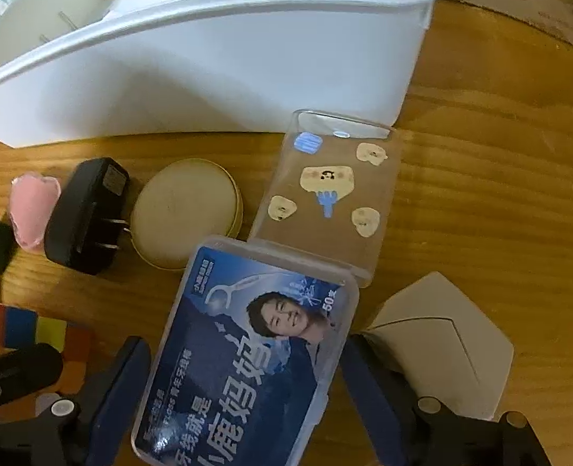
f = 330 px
Input: Range to the surface at (492, 127)? No need to be exact.
Output: Estimated at 6 in.
Input: What distance separates the surface at (433, 16) from the camera? No need to be exact.
Output: It's roughly 7 in from the lens.
Input: How much deeper does the surface at (83, 128) sit in the image than the surface at (318, 84)? No need to be exact.
Output: I'd say 2 in.
